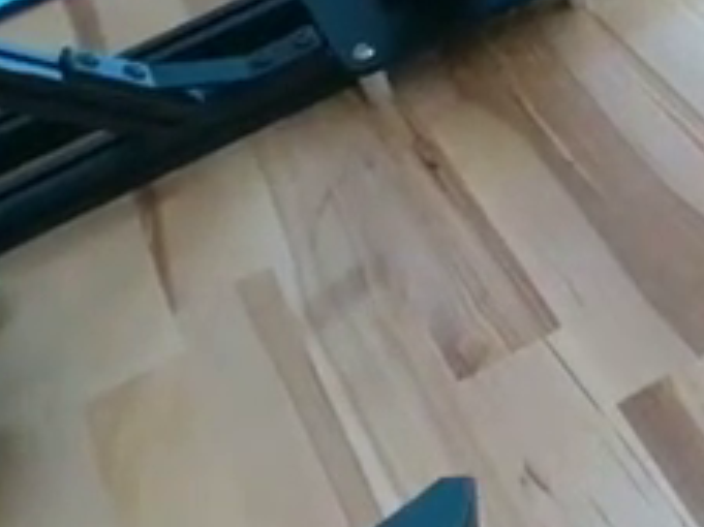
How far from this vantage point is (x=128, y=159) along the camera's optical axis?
490mm

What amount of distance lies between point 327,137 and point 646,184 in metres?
0.15

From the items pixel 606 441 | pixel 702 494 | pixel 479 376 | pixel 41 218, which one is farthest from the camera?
pixel 41 218

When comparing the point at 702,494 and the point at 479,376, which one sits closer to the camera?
the point at 702,494

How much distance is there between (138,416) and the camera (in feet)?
1.34

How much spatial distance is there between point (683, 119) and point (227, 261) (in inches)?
8.00

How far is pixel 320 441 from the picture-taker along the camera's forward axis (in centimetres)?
37.1

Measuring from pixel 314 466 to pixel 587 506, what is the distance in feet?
0.33

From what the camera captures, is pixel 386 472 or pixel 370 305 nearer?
pixel 386 472

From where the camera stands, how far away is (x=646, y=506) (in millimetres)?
311

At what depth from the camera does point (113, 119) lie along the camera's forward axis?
468mm

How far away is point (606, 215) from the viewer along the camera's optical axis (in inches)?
15.55

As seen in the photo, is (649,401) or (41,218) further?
(41,218)

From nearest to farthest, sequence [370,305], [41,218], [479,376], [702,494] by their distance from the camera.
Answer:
[702,494] < [479,376] < [370,305] < [41,218]

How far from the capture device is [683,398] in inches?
13.07

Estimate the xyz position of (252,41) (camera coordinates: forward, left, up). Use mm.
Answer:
(526, 46, 109)

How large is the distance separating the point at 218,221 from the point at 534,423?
0.604 ft

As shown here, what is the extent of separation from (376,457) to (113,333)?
0.14 meters

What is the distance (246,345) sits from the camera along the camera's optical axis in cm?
41.3

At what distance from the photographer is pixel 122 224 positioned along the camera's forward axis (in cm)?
48.3

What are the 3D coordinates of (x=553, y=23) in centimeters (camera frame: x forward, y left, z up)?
(48.0, -9.7, 11.5)

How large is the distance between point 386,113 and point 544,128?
0.08m

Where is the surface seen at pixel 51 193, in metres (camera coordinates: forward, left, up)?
(0.490, 0.132, 0.030)
